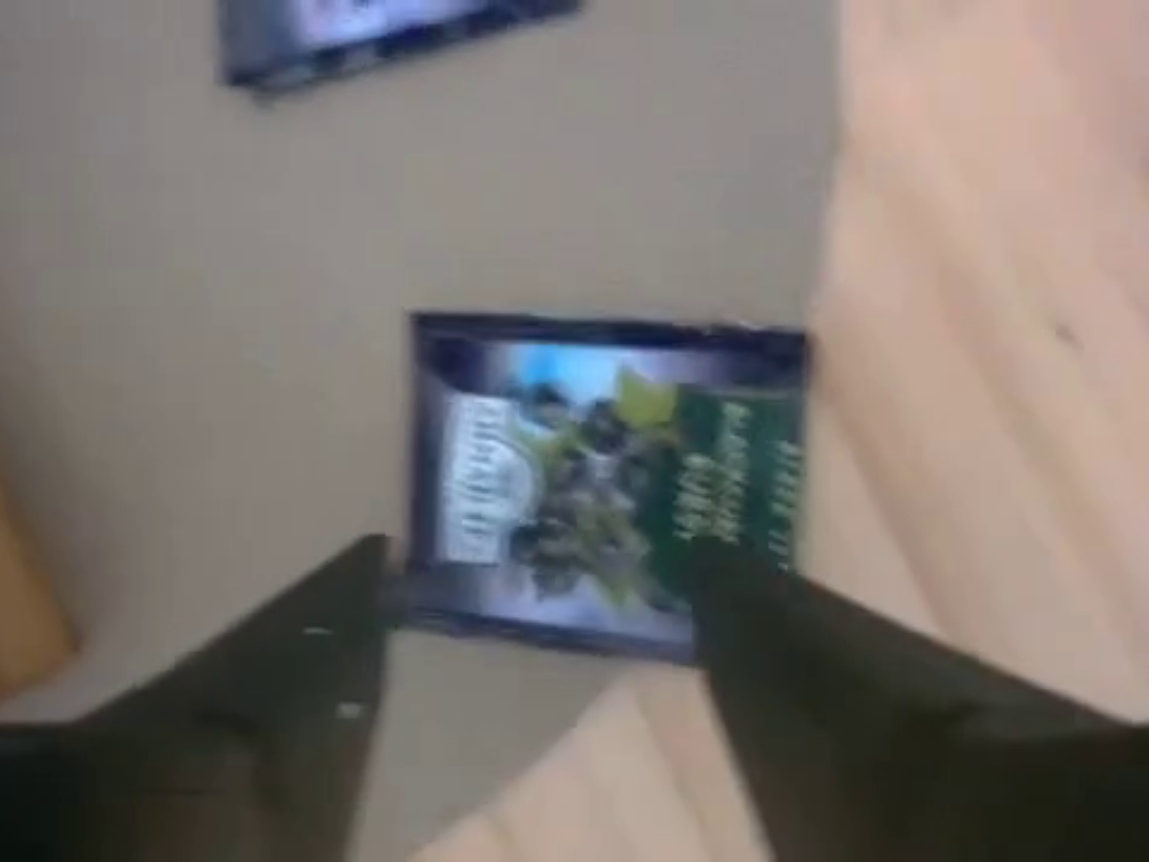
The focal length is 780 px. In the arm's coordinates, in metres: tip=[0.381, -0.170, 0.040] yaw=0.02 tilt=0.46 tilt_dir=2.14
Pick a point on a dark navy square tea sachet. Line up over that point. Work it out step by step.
Dark navy square tea sachet: pixel (604, 484)
Where the gripper would land: (586, 536)
Error right in the image ≈ 0.003 m
Error up in the image ≈ 0.010 m
Image right, in the arm's axes = (cos(yaw), sin(yaw)) = (cos(0.02), sin(0.02)) = (1.000, 0.020)
Image up, in the arm's axes = (-sin(yaw), cos(yaw)) = (-0.020, 1.000)
Move = error right × image right + error up × image up = 0.003 × (1.000, 0.020) + 0.010 × (-0.020, 1.000) = (0.003, 0.010) m
Target = tip + move = (0.381, -0.170) + (0.003, 0.010) = (0.384, -0.160) m
Distance to move = √(0.003² + 0.010²) = 0.010 m
Already lined up (within 0.02 m)? 0.010 < 0.02, so yes
